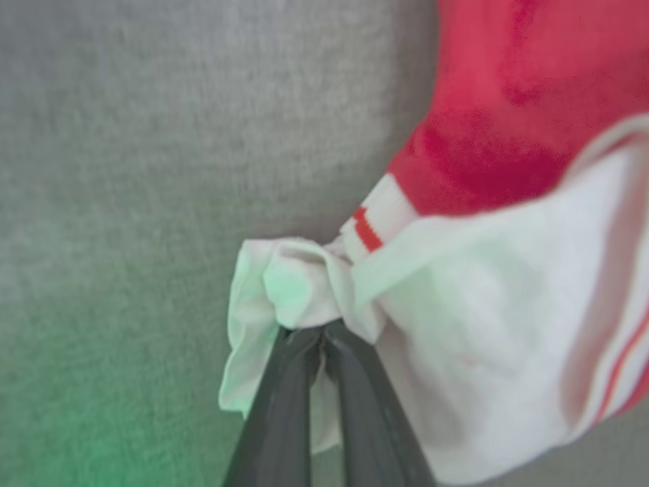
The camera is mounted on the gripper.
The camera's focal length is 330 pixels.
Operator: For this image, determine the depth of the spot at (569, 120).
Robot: 9.3 cm or so.
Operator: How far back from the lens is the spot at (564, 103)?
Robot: I'd estimate 9.2 cm.
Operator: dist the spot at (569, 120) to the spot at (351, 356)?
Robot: roughly 9.0 cm
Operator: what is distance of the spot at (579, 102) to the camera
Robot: Somewhere near 9.4 cm.
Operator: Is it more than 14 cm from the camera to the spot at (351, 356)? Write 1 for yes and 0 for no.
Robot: 0
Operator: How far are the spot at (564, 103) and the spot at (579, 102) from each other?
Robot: ~0.6 cm
